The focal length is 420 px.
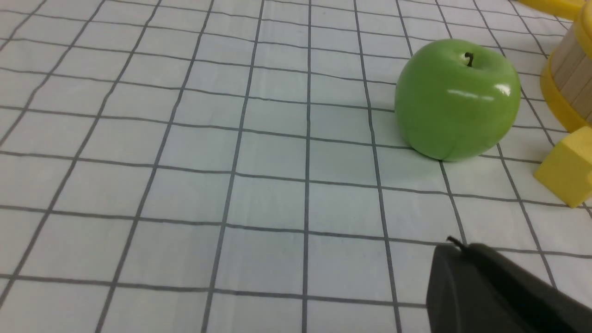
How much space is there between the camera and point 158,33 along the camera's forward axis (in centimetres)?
38.3

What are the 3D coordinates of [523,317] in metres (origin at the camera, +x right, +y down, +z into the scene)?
(0.046, 0.030, 0.085)

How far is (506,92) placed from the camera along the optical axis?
265mm

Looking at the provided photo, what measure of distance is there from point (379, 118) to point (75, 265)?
0.772ft

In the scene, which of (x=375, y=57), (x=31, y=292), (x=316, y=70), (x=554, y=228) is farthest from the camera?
(x=375, y=57)

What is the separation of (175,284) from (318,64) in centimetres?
23.7

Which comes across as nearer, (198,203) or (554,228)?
(198,203)

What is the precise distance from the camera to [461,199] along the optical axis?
289mm

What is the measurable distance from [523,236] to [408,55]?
20.9cm

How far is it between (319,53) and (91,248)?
25.9 cm

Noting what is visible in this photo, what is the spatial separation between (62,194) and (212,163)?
3.58 inches

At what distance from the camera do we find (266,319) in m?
0.214

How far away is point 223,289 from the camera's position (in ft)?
0.729

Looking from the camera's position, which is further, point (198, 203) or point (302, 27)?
point (302, 27)

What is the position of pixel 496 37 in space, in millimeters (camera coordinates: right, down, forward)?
(217, -147, 458)

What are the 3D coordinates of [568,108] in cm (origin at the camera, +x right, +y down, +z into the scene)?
(23.1, -5.4, 35.8)

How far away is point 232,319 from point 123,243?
0.250 feet

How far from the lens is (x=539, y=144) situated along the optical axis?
34.0 centimetres

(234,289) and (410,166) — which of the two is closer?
(234,289)

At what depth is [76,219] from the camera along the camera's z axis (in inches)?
9.46

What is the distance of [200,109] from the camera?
318 millimetres

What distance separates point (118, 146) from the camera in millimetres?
282

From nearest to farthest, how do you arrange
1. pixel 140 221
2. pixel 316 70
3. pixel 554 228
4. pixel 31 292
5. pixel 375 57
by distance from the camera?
pixel 31 292
pixel 140 221
pixel 554 228
pixel 316 70
pixel 375 57
